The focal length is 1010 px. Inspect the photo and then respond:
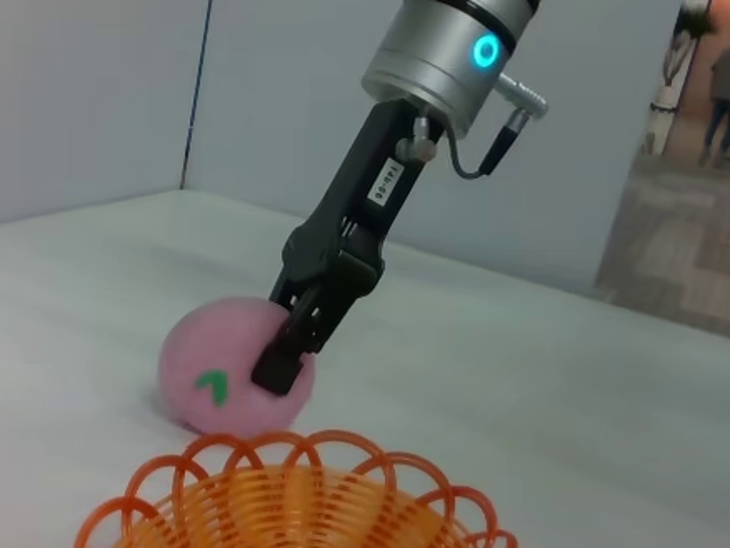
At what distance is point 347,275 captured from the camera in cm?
42.2

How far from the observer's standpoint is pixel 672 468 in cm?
51.1

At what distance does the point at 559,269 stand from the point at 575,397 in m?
0.239

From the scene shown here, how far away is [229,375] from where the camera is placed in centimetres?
42.8

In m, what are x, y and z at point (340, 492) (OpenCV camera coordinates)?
(-0.009, 0.078, 0.361)

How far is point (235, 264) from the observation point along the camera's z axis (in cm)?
70.0

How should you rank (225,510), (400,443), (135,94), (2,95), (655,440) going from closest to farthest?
(225,510) < (400,443) < (655,440) < (2,95) < (135,94)

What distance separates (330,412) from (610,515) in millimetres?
135

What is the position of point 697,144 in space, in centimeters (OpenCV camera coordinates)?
(113.4, -44.3, 362.0)

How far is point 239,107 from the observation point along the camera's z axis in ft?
2.758

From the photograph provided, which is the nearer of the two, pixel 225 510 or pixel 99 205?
pixel 225 510

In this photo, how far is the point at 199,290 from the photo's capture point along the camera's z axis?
62.9cm

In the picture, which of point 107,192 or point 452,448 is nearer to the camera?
point 452,448

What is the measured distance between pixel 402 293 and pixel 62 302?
245mm

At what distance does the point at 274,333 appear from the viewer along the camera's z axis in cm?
43.4

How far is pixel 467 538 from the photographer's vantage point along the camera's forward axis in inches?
12.85

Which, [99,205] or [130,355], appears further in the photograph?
[99,205]

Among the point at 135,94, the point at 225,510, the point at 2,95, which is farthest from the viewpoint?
the point at 135,94

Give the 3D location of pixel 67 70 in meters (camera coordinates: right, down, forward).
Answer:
(-0.201, -0.138, 0.686)

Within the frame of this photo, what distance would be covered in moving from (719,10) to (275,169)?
2.988 m

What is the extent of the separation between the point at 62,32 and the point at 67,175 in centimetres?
10.2

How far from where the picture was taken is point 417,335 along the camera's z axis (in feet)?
2.061

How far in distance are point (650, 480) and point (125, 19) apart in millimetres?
478
